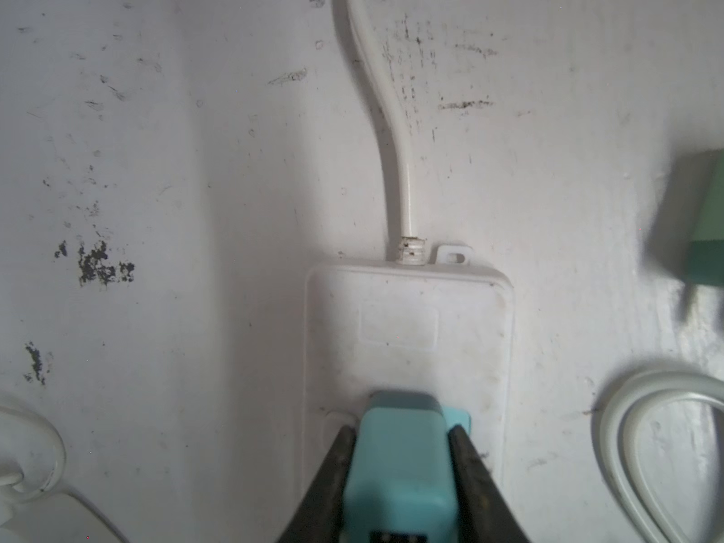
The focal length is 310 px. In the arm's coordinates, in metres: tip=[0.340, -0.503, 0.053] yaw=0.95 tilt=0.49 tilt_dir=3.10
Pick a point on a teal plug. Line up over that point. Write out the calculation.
Teal plug: at (403, 460)
Where the gripper would land: (397, 441)
Gap right in the image ≈ 0.007 m
Gap up in the image ≈ 0.009 m, ignoring height (the point only appears below the landing spot because of the viewpoint)
Image right, in the arm's axes = (cos(yaw), sin(yaw)) = (cos(0.95), sin(0.95)) = (0.582, 0.813)
Image up, in the arm's axes = (-sin(yaw), cos(yaw)) = (-0.813, 0.582)
Move = gap right × image right + gap up × image up = 0.007 × (0.582, 0.813) + 0.009 × (-0.813, 0.582) = (-0.003, 0.011) m
Target = tip + move = (0.340, -0.503) + (-0.003, 0.011) = (0.337, -0.492) m
Distance to move = √((-0.003)² + 0.011²) = 0.011 m
Lined up before the move (within 0.02 m)? 0.011 < 0.02, so yes
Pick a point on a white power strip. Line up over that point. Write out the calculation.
White power strip: at (409, 329)
Where the gripper would land: (397, 441)
Gap right in the image ≈ -0.001 m
Gap up in the image ≈ 0.029 m
Image right, in the arm's axes = (cos(yaw), sin(yaw)) = (cos(0.95), sin(0.95)) = (0.582, 0.813)
Image up, in the arm's axes = (-sin(yaw), cos(yaw)) = (-0.813, 0.582)
Move = gap right × image right + gap up × image up = -0.001 × (0.582, 0.813) + 0.029 × (-0.813, 0.582) = (-0.024, 0.016) m
Target = tip + move = (0.340, -0.503) + (-0.024, 0.016) = (0.316, -0.487) m
Distance to move = √((-0.024)² + 0.016²) = 0.029 m
Lined up before the move (within 0.02 m)? 0.029 ≥ 0.02, so no
